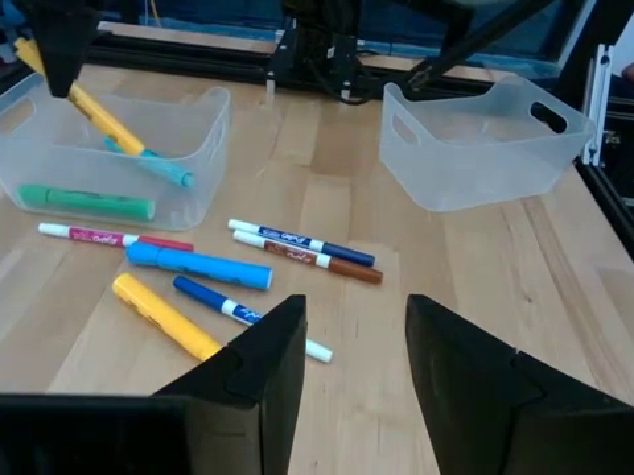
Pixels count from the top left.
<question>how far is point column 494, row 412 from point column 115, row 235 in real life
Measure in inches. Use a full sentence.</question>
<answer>A straight line from point column 115, row 235 to point column 494, row 412 would be 14.2 in long.</answer>
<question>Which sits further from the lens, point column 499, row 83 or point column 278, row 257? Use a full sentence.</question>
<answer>Measured from the camera, the farther of point column 278, row 257 and point column 499, row 83 is point column 499, row 83.</answer>
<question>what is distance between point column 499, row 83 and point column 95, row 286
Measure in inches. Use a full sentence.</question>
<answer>The vector from point column 499, row 83 to point column 95, row 286 has a length of 19.5 in.</answer>
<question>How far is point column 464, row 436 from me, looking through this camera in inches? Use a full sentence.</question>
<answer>Looking through the camera, point column 464, row 436 is about 2.9 in away.</answer>
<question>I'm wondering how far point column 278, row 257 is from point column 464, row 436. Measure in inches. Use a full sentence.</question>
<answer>In the real scene, point column 464, row 436 and point column 278, row 257 are separated by 12.1 in, point to point.</answer>
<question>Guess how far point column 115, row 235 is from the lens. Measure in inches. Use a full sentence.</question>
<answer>From the look of it, point column 115, row 235 is 14.3 in from the camera.</answer>
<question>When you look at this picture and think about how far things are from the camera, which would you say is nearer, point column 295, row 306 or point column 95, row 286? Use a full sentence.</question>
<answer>Of point column 295, row 306 and point column 95, row 286, the shallower in depth is point column 295, row 306.</answer>
